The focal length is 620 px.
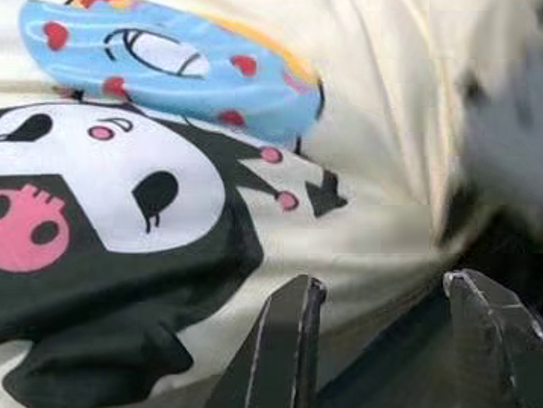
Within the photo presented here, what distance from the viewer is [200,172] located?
305 millimetres

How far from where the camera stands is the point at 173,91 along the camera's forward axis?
0.329 meters

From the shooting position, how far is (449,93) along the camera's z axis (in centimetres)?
37.0

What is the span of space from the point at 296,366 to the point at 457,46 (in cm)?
34.5

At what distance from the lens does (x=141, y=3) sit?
0.362m

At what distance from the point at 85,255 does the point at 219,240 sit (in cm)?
5.7

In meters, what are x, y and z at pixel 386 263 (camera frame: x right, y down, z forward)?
(0.062, 0.032, 0.330)

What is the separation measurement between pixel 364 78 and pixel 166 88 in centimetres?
11.4

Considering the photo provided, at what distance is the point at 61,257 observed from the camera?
27.1cm

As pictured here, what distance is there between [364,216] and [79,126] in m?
0.148

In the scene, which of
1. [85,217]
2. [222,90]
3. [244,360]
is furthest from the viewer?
[222,90]

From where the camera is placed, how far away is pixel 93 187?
289mm

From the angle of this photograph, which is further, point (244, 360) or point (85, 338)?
point (85, 338)

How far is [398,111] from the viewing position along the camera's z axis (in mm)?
358

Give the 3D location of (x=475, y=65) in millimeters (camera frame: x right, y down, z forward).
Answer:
(127, -86, 379)

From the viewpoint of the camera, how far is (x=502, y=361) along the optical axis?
0.079m

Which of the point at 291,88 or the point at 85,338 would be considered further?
the point at 291,88

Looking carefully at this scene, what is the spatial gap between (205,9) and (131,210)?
0.479ft

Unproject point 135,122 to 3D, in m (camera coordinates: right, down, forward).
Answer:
(-0.066, -0.040, 0.316)

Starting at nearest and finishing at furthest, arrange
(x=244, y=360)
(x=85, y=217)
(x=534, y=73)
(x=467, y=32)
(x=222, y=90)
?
(x=244, y=360)
(x=534, y=73)
(x=85, y=217)
(x=222, y=90)
(x=467, y=32)

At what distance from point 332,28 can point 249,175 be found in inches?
4.81

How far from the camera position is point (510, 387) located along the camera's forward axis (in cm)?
7.5

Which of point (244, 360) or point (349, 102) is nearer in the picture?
point (244, 360)
